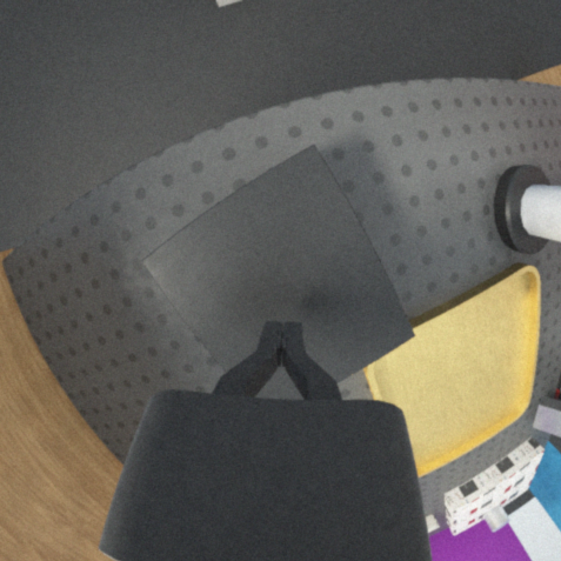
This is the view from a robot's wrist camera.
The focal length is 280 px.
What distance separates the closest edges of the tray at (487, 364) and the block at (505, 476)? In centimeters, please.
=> 14.6 centimetres.
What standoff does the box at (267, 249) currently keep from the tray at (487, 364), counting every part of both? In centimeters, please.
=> 0.9 centimetres.
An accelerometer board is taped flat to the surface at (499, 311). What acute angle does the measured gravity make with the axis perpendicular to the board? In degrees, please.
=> 0 degrees.
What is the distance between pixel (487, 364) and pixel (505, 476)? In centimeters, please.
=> 29.6 centimetres.
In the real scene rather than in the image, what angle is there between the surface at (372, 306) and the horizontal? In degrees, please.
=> 0 degrees.
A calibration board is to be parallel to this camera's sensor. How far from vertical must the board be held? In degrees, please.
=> 75 degrees.
